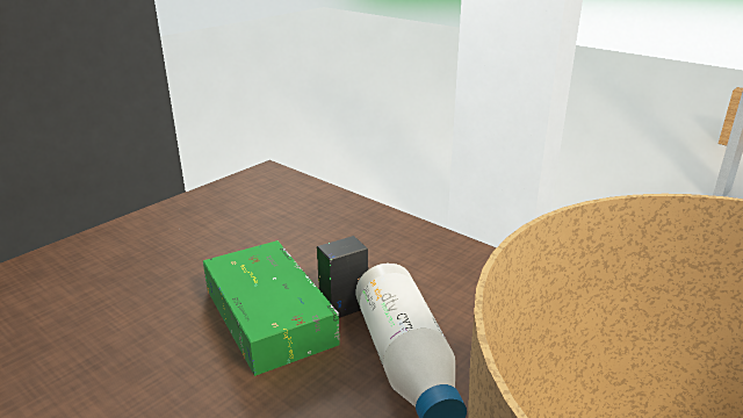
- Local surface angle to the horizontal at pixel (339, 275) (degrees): 90
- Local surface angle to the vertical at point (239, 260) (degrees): 90
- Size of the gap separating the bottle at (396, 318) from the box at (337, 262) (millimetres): 4
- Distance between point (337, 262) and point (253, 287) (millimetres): 72
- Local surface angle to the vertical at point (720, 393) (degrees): 12
